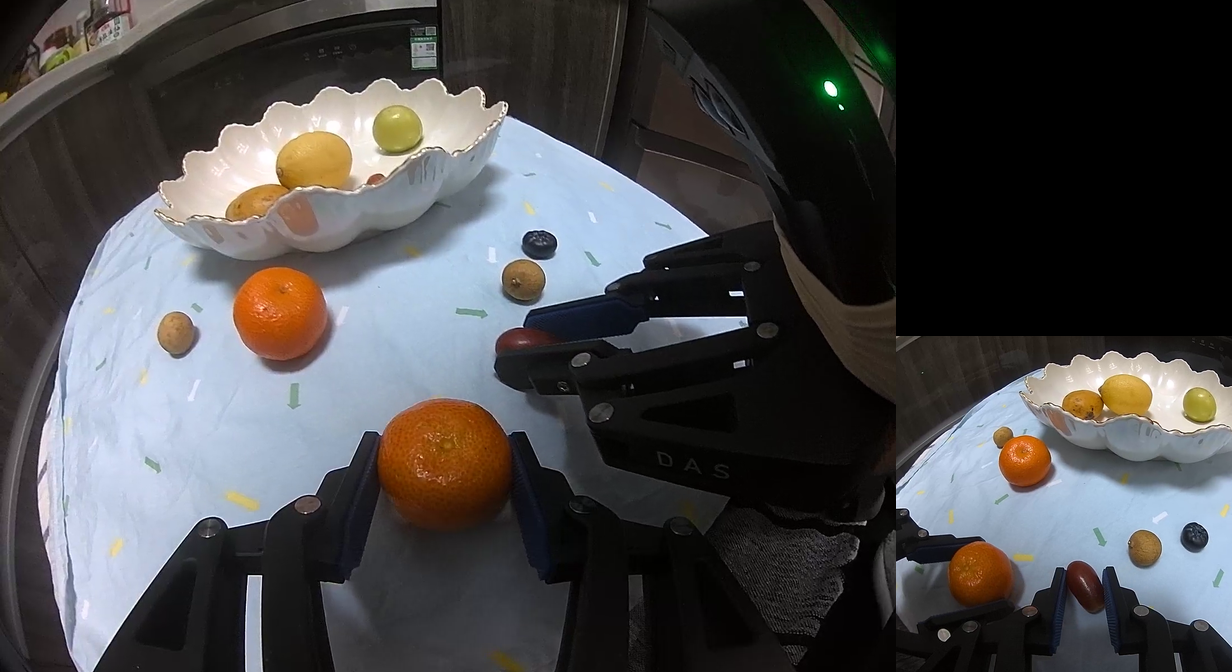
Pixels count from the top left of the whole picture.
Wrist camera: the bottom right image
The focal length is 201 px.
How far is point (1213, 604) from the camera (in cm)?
10.6
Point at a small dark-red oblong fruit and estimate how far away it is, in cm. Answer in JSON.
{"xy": [1085, 586], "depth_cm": 10.9}
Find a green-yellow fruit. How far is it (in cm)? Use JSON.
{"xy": [1200, 404], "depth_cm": 18.9}
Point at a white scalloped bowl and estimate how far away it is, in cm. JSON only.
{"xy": [1146, 439], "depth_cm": 12.4}
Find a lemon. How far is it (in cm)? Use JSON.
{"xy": [1126, 394], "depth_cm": 18.4}
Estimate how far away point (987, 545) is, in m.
0.114
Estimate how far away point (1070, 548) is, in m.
0.141
